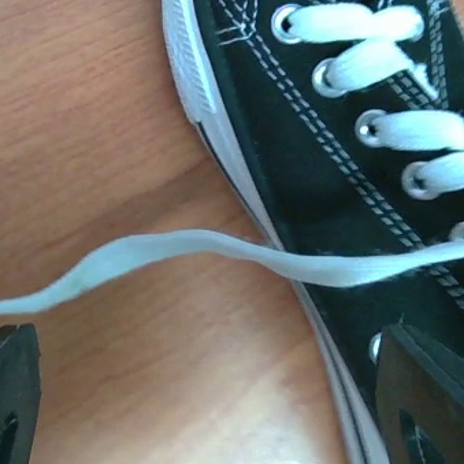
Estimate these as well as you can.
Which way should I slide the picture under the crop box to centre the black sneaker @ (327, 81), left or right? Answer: Left.
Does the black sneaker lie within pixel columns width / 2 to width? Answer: Yes.
